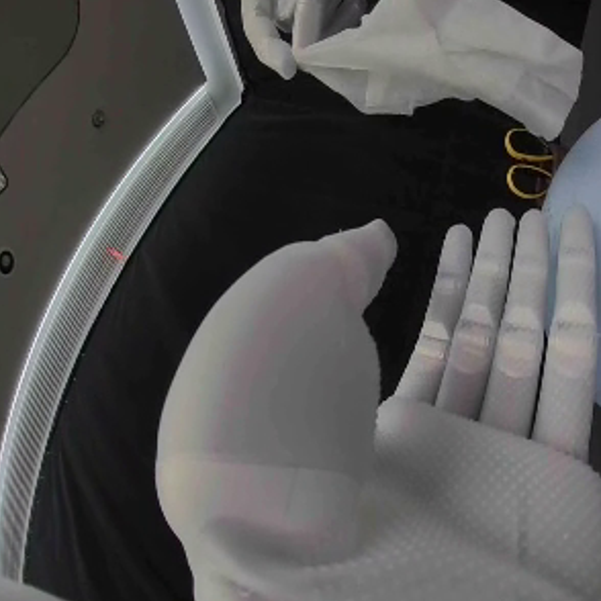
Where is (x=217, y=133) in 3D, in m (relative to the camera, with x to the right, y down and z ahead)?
(-0.490, -0.720, 1.426)

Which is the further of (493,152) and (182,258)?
(182,258)

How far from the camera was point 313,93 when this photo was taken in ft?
4.18

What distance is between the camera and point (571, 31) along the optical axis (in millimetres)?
447

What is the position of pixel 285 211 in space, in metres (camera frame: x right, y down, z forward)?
(-0.063, -0.267, 1.037)

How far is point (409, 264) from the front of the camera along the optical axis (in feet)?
2.56

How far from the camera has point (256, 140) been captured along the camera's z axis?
1.28m

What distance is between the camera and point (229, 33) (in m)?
1.23

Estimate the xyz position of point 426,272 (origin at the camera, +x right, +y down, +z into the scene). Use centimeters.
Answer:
(36.6, -6.3, 75.1)

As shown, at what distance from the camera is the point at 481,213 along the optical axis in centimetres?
74.3

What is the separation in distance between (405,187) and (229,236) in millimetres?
688

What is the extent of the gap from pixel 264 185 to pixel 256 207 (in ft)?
0.32

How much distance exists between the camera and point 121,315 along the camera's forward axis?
1.15 metres

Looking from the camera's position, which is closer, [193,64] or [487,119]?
[487,119]

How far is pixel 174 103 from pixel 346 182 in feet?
3.11

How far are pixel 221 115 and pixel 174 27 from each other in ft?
1.55

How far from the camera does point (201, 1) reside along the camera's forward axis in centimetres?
104.7

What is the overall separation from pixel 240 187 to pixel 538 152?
1.11 metres

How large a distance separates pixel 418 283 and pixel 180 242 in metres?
0.99

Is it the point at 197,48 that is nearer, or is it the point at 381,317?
the point at 381,317

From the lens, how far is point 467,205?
0.78 m
